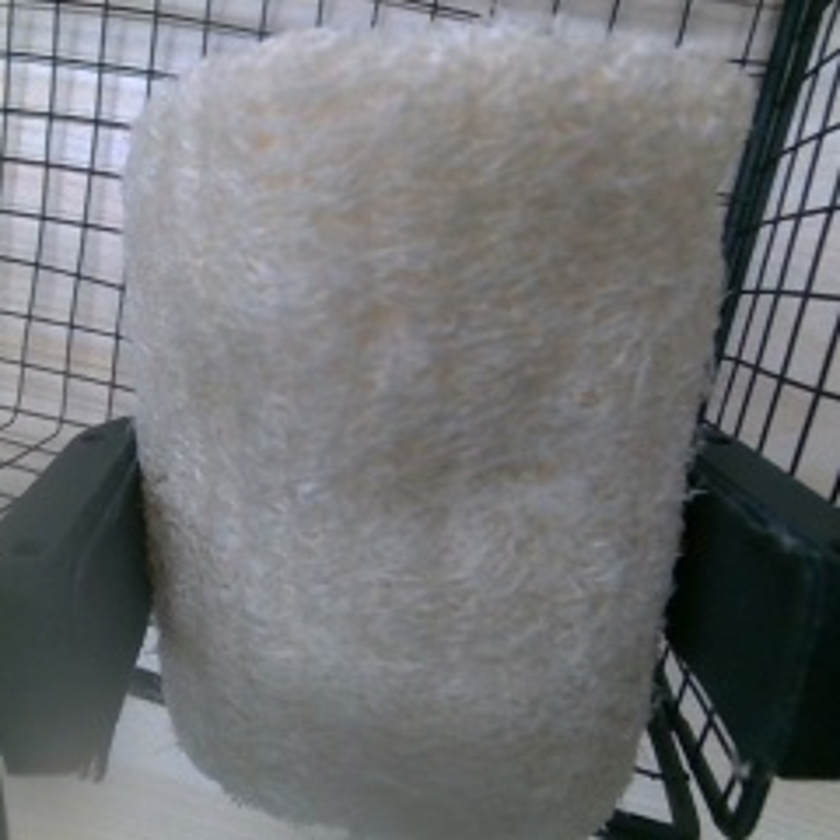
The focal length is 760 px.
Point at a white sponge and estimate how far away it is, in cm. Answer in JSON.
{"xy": [425, 232], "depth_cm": 5.9}
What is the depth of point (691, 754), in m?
0.122
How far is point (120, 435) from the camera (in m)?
0.092
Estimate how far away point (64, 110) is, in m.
0.191
